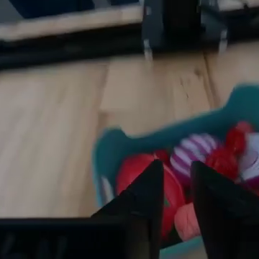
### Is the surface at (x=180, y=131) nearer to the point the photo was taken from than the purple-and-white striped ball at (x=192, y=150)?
no

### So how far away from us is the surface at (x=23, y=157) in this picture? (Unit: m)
about 0.279 meters

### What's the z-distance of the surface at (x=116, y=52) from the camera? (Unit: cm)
about 37.2 centimeters

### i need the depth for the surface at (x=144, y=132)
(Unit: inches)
about 10.3 inches

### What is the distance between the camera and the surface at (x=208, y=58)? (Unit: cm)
about 32.3 centimeters

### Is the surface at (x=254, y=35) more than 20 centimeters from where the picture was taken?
yes

